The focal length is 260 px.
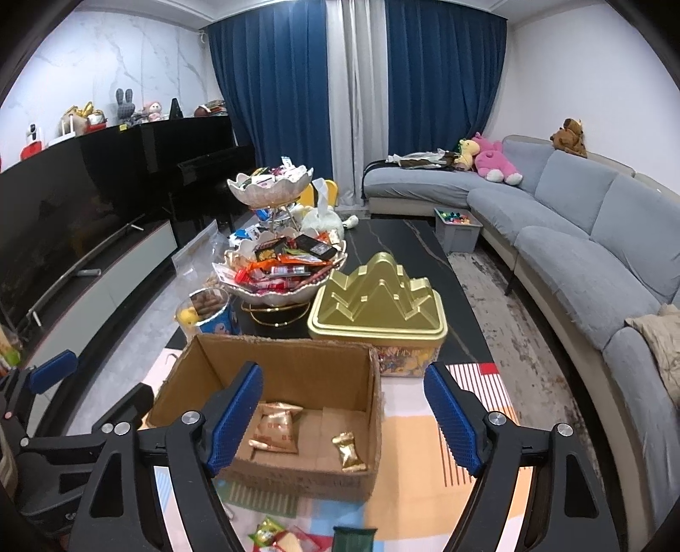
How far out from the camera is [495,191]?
1.42m

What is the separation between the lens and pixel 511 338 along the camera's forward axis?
3.155ft

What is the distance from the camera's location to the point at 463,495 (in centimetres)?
24.0

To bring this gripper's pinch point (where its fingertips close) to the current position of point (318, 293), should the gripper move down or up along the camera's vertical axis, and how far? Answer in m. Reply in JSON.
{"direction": "up", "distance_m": 0.035}

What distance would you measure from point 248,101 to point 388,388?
9.116 ft

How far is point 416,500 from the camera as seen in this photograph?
24.6 centimetres

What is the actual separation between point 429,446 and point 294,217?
79.4cm

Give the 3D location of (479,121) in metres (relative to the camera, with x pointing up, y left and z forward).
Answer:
(1.697, -1.349, 1.933)

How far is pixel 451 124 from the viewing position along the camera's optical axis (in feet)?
6.59

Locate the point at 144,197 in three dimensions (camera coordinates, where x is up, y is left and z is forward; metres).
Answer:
(0.663, 1.389, 1.350)

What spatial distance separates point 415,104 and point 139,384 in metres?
2.72

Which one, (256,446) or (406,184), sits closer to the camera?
(256,446)

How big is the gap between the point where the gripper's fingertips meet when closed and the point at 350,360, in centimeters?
17.1

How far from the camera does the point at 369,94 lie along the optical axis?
1.94 meters

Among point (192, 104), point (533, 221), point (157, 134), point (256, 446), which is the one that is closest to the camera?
point (256, 446)

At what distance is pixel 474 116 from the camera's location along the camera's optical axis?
1.90m

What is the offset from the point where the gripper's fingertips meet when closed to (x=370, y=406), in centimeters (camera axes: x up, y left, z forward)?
(-11.0, -3.3, 18.5)

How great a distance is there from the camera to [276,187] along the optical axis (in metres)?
0.48

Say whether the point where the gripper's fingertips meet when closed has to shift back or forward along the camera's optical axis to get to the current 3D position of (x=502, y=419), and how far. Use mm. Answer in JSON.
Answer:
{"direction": "back", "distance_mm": 66}

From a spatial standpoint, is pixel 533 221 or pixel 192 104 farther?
pixel 192 104

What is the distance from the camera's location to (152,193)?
1.34m

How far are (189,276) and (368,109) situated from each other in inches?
92.97

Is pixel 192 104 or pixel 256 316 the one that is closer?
pixel 256 316

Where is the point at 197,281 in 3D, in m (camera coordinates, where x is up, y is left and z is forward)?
(0.023, 0.313, 0.499)

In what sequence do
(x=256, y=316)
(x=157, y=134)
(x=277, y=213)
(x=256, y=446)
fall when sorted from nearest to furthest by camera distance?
(x=256, y=446) → (x=256, y=316) → (x=277, y=213) → (x=157, y=134)

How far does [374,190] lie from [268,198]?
1396 mm

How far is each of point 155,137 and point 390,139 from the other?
2.03 metres
